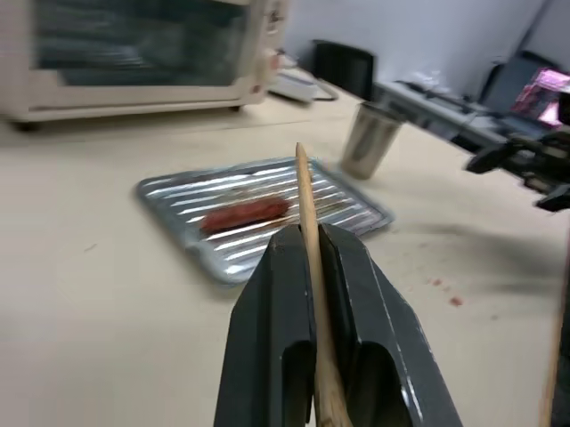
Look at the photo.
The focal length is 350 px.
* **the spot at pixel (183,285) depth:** 21.5 cm.
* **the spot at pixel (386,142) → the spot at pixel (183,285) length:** 31.4 cm.
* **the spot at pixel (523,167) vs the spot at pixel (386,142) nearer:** The spot at pixel (523,167).
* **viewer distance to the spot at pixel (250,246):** 25.8 cm.
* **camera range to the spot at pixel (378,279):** 7.2 cm.
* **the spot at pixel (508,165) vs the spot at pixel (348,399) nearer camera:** The spot at pixel (348,399).
